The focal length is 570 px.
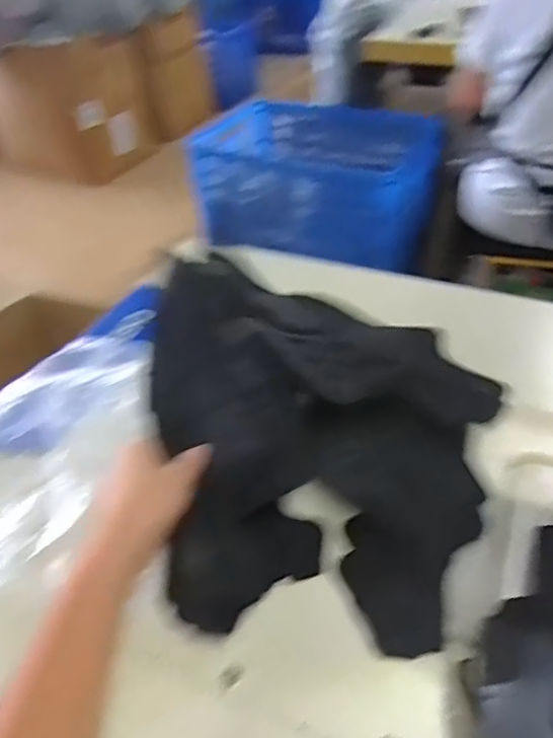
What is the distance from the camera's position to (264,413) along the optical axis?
0.492 m

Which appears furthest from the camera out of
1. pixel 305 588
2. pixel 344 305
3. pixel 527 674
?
pixel 344 305

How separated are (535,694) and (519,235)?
110.5 centimetres

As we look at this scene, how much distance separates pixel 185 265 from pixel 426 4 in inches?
52.14

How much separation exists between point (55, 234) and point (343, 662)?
7.502 feet

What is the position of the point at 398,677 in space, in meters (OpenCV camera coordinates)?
(0.074, 0.187, 0.347)

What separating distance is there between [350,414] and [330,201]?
4.071 feet

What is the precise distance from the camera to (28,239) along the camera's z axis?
233.6 centimetres

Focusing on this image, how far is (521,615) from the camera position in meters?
0.342

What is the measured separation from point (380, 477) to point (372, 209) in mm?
1263

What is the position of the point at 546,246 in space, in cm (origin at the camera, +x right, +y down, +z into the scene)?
(56.7, -25.6, 120.2)

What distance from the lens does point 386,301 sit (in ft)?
2.082

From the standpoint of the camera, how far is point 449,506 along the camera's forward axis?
0.412 m

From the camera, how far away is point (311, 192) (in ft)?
5.299

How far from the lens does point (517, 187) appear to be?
1.179 meters

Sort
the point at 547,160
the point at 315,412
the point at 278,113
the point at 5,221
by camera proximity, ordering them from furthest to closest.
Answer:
the point at 5,221 → the point at 278,113 → the point at 547,160 → the point at 315,412

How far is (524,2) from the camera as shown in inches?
38.54

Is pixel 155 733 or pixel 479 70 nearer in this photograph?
pixel 155 733

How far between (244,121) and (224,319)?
142.1 cm

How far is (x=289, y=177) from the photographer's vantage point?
1.607m

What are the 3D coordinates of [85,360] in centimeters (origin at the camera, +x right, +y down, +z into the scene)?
(-19.3, -0.9, 57.7)

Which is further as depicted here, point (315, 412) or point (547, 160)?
point (547, 160)

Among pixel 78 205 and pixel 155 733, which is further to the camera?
pixel 78 205
